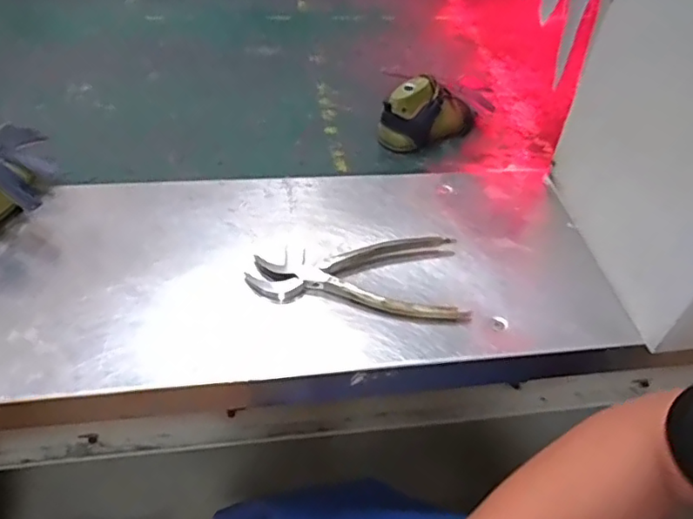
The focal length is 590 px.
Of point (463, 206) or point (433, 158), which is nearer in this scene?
point (463, 206)

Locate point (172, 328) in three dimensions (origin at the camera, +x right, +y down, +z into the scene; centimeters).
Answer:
(-14.4, 5.7, 49.2)

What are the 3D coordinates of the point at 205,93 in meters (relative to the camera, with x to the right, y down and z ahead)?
(-0.185, -0.219, 0.784)

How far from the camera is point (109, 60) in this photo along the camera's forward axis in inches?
32.46

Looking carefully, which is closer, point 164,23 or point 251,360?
point 251,360

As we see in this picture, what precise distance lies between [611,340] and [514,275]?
10.1 cm

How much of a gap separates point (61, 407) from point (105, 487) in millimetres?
802

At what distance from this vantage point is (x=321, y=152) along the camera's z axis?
71.2cm

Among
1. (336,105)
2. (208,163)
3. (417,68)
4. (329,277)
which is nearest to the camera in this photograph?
(329,277)

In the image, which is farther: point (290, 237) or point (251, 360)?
point (290, 237)

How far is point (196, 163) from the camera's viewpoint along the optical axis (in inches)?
27.02

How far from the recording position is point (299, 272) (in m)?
0.54

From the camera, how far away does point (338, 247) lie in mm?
560

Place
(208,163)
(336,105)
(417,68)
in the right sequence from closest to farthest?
1. (208,163)
2. (336,105)
3. (417,68)

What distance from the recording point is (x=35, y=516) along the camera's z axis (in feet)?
3.48

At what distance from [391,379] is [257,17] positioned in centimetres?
68.5

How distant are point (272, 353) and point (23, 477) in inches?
32.90

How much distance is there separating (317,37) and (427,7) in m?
0.28

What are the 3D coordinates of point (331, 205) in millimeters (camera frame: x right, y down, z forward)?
(-15, -55, 604)

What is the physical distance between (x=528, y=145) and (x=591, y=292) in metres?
0.26

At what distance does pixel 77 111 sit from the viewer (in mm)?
749

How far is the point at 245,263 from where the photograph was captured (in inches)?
21.29

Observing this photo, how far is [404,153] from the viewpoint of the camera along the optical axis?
713 millimetres
